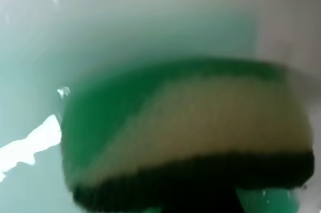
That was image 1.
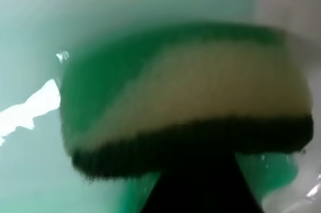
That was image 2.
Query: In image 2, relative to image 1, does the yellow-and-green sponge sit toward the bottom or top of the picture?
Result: Top
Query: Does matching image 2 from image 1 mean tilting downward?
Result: Yes
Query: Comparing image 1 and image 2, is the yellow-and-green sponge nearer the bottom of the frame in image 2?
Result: No
